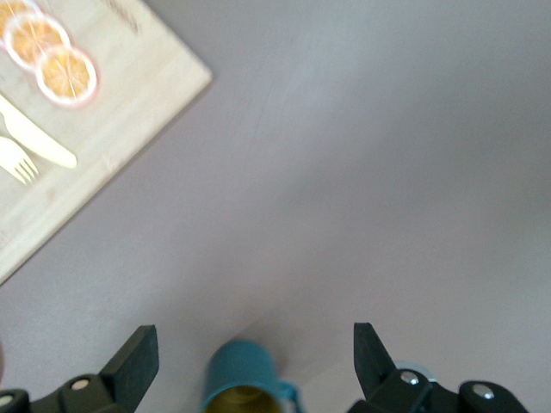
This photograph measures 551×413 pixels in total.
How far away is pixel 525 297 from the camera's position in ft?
1.396

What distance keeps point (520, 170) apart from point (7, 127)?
0.587 metres

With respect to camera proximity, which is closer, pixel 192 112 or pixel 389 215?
pixel 192 112

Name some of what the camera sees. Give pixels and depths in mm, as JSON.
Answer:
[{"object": "cup", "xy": [243, 380], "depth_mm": 294}]

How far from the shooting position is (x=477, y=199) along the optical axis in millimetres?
414

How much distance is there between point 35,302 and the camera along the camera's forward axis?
14.12 inches

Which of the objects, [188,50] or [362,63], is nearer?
[188,50]

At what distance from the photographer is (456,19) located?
404 millimetres

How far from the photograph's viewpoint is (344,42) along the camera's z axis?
39.0 centimetres

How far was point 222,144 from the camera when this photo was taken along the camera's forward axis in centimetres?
37.8

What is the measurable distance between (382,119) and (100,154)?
320 mm

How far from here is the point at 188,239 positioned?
37.6 cm

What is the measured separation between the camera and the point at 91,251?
1.193 feet

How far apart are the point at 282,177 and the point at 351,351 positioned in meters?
0.226

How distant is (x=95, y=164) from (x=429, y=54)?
405 millimetres

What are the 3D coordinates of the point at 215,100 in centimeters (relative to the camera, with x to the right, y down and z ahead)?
(-7.0, -12.2, 37.5)

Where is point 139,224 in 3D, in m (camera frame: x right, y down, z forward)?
(-0.154, 0.018, 0.369)

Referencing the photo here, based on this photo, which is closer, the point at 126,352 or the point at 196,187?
the point at 126,352
